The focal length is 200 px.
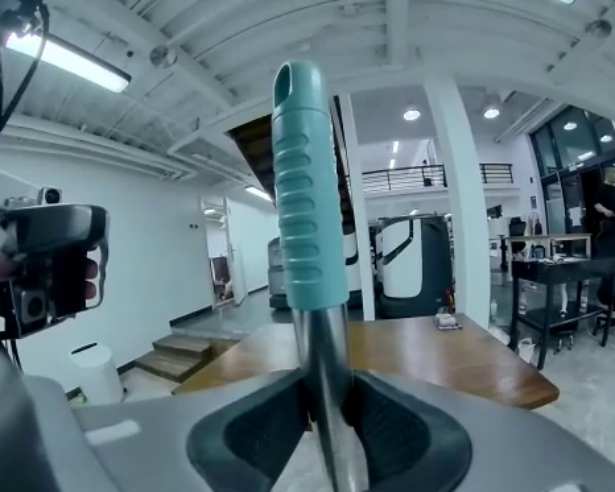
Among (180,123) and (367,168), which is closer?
(180,123)

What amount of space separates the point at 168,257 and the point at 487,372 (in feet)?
11.41

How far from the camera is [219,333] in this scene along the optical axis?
7.156 ft

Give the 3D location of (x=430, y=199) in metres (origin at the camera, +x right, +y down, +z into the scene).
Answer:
(4.492, -1.809, 6.512)

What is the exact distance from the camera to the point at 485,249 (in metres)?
1.16

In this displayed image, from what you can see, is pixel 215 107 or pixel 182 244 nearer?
pixel 215 107

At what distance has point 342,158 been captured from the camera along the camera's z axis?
261.3 centimetres

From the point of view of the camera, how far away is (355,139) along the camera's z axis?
5.662 ft

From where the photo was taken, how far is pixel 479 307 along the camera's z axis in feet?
3.81

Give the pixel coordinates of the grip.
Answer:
(310,199)

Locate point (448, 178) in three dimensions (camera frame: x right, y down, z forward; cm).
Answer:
(115.6, -59.7, 141.0)

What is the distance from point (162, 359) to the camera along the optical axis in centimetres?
189.2

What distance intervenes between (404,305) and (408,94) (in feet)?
16.87

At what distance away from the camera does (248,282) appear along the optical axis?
4393mm

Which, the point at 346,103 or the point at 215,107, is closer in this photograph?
the point at 346,103

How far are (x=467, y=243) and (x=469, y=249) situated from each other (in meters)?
0.05

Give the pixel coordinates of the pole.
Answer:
(330,404)

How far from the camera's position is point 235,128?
7.675 feet

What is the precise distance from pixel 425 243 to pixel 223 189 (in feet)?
12.87
